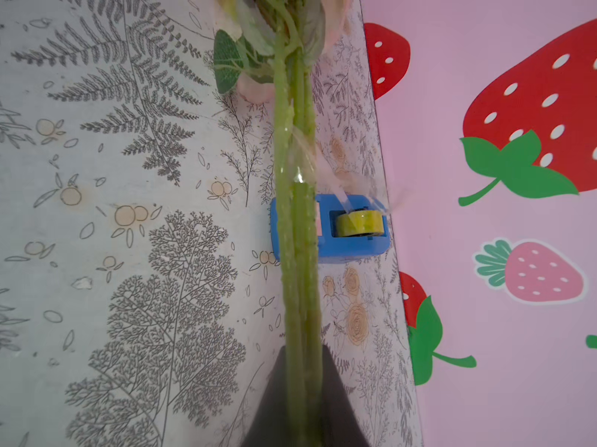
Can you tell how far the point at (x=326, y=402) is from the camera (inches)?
2.6 inches
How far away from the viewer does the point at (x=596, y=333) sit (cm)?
24.9 centimeters
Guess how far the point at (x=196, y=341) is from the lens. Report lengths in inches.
6.3 inches
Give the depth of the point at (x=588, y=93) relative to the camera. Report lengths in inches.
10.4 inches
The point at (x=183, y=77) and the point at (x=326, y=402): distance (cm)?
20.7 centimeters
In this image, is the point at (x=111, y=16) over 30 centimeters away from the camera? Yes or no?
no
